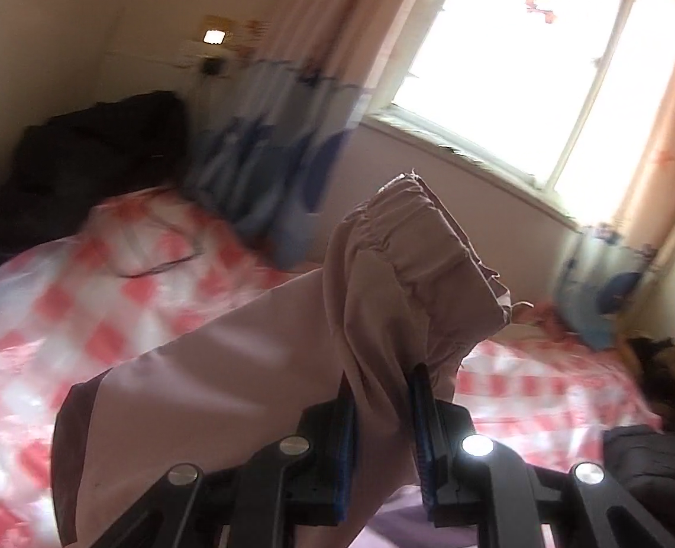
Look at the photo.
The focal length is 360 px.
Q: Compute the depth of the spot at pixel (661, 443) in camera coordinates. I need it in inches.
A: approximately 20.0 in
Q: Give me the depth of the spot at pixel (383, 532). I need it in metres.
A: approximately 0.369 m
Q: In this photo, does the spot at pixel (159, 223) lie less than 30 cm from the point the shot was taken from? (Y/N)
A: N
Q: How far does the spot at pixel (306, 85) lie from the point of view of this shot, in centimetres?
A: approximately 72.0 cm
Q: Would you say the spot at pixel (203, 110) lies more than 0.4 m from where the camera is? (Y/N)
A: Y
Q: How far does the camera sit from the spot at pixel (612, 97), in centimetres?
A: approximately 90.7 cm
